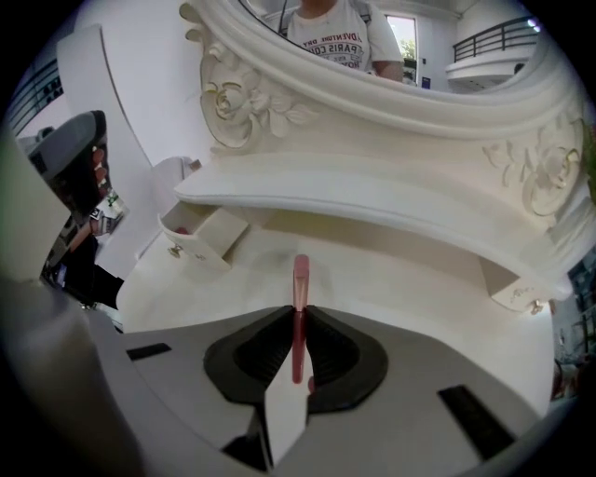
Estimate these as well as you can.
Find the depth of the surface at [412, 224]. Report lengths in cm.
It's 9.4 cm away.
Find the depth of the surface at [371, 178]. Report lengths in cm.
It's 13.4 cm away.
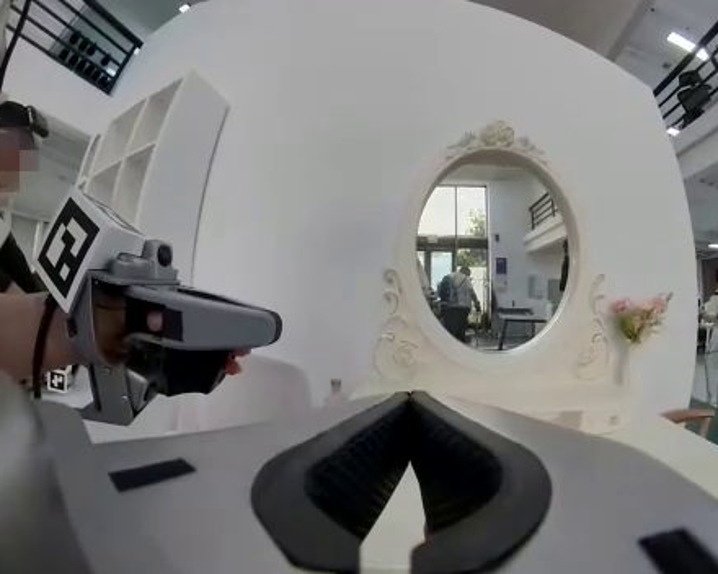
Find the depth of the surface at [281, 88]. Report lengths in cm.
It's 86.8 cm away.
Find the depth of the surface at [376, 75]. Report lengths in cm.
It's 73.2 cm away.
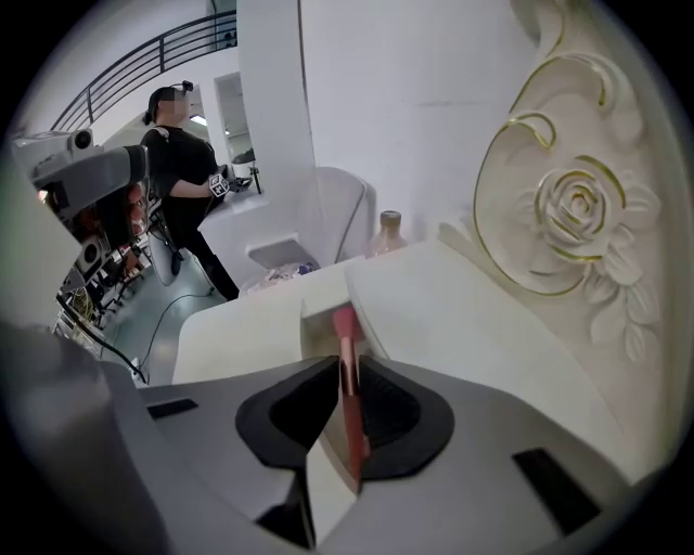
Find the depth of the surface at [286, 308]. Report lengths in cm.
It's 24.3 cm away.
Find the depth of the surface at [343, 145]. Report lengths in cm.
It's 38.7 cm away.
